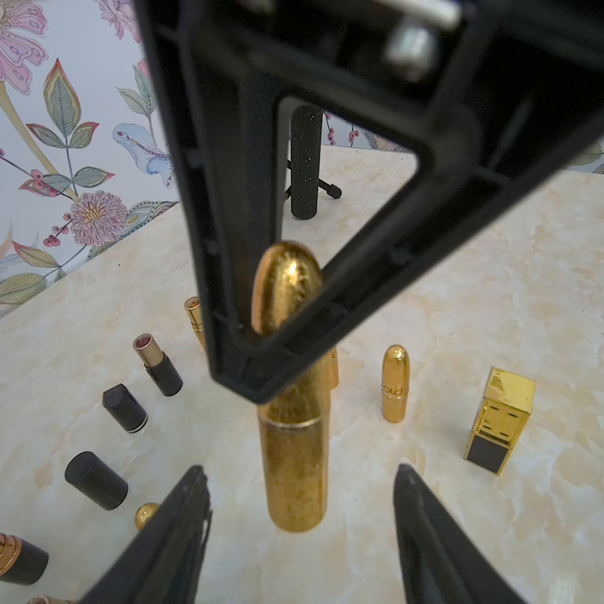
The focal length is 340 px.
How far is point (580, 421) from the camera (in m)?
0.247
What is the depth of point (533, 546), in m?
0.201
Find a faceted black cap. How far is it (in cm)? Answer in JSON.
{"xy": [124, 407], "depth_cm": 27.7}
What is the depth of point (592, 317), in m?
0.308
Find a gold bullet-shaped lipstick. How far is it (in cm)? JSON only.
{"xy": [395, 368], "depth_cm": 22.6}
